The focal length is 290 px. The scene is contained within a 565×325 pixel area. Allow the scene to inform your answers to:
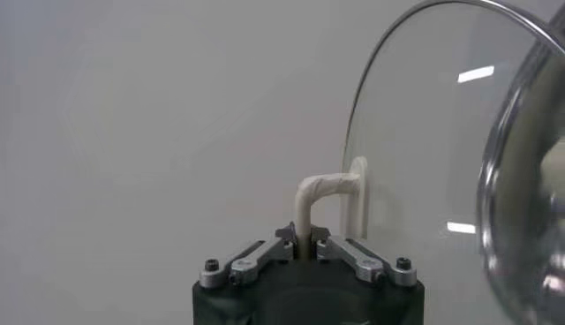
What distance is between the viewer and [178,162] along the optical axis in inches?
18.39

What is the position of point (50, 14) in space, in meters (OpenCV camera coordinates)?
(-0.410, -0.270, 0.511)

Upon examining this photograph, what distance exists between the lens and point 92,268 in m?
0.451

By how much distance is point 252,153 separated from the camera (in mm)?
467

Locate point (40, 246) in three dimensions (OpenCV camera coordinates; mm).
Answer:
(-386, 126, 459)

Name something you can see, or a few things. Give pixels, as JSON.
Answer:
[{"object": "cover", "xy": [440, 158]}]

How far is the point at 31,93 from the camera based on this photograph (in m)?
0.493

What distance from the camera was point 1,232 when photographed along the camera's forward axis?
0.472 meters

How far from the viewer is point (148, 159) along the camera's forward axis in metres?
0.469

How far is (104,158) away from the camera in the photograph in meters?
0.474

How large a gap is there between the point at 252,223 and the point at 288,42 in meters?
0.303

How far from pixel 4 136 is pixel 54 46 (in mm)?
174

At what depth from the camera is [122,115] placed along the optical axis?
483 mm

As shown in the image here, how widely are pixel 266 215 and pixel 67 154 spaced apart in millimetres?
347

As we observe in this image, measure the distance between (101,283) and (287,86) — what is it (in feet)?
1.400
